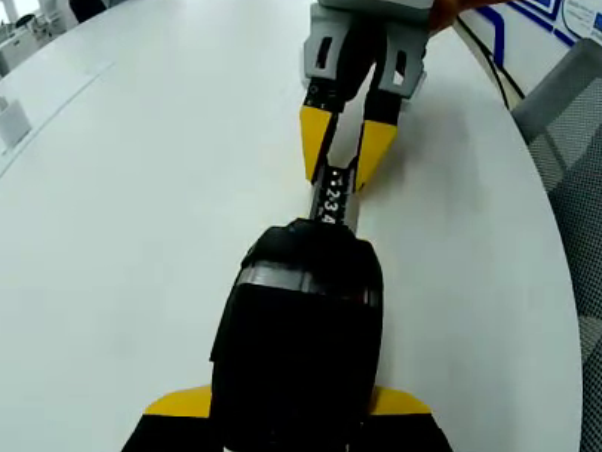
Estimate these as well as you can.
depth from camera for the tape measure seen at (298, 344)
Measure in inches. 2.9 inches.
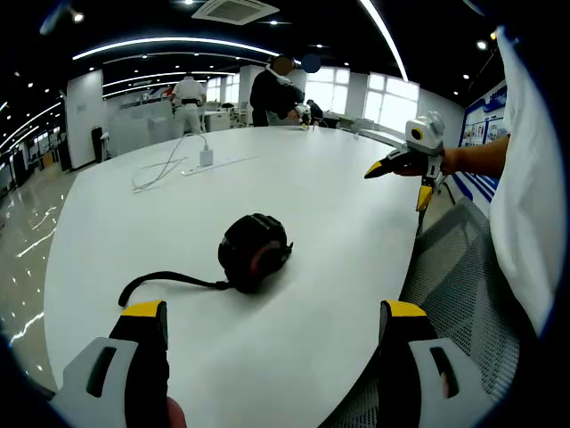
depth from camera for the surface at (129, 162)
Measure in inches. 23.5 inches.
